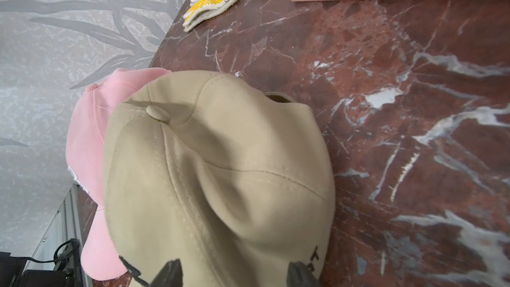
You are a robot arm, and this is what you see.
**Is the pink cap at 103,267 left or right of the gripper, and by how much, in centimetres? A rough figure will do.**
16 cm to the left

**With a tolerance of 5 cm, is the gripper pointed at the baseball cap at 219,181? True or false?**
True

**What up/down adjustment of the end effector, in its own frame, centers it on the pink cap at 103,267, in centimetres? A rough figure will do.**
16 cm down

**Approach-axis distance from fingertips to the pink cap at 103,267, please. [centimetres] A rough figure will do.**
12 cm

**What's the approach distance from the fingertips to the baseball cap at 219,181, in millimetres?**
34 mm

